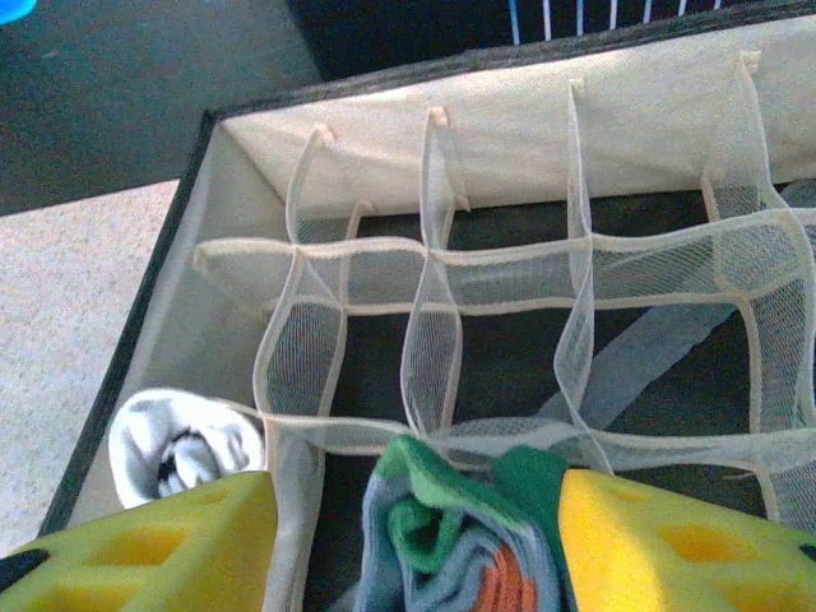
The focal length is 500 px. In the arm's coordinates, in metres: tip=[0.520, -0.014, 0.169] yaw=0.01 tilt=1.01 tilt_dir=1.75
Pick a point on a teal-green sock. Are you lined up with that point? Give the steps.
Teal-green sock: at (446, 548)
Spot straight below the gripper: (469, 531)
Offset right in the picture ~ -0.008 m
Offset up in the picture ~ -0.004 m
Picture right, in the arm's axes = (cos(yaw), sin(yaw)) = (cos(0.01), sin(0.01)) = (1.000, 0.010)
Picture up, in the arm's axes = (-sin(yaw), cos(yaw)) = (-0.010, 1.000)
Move = offset right * picture right + offset up * picture up = -0.008 * (1.000, 0.010) + (-0.004) * (-0.010, 1.000) = (-0.008, -0.004) m
New position = tip + move = (0.520, -0.014) + (-0.008, -0.004) = (0.512, -0.018) m
Distance to move = sqrt((-0.008)**2 + (-0.004)**2) = 0.009 m
Lined up (within 0.02 m)? 0.009 < 0.02, so yes
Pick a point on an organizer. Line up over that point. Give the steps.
Organizer: at (510, 142)
Spot straight below the gripper: (469, 531)
Offset right in the picture ~ 0.027 m
Offset up in the picture ~ 0.166 m
Picture right, in the arm's axes = (cos(yaw), sin(yaw)) = (cos(0.01), sin(0.01)) = (1.000, 0.010)
Picture up, in the arm's axes = (-sin(yaw), cos(yaw)) = (-0.010, 1.000)
Move = offset right * picture right + offset up * picture up = 0.027 * (1.000, 0.010) + 0.166 * (-0.010, 1.000) = (0.025, 0.166) m
New position = tip + move = (0.520, -0.014) + (0.025, 0.166) = (0.545, 0.152) m
Distance to move = sqrt(0.025**2 + 0.166**2) = 0.168 m
Already lined up (within 0.02 m)? 0.168 >= 0.02, so no
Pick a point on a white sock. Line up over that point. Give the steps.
White sock: at (180, 446)
Spot straight below the gripper: (469, 531)
Offset right in the picture ~ -0.109 m
Offset up in the picture ~ 0.033 m
Picture right, in the arm's axes = (cos(yaw), sin(yaw)) = (cos(0.01), sin(0.01)) = (1.000, 0.010)
Picture up, in the arm's axes = (-sin(yaw), cos(yaw)) = (-0.010, 1.000)
Move = offset right * picture right + offset up * picture up = -0.109 * (1.000, 0.010) + 0.033 * (-0.010, 1.000) = (-0.109, 0.032) m
New position = tip + move = (0.520, -0.014) + (-0.109, 0.032) = (0.411, 0.018) m
Distance to move = sqrt((-0.109)**2 + 0.032**2) = 0.114 m
Already lined up (within 0.02 m)? 0.114 >= 0.02, so no
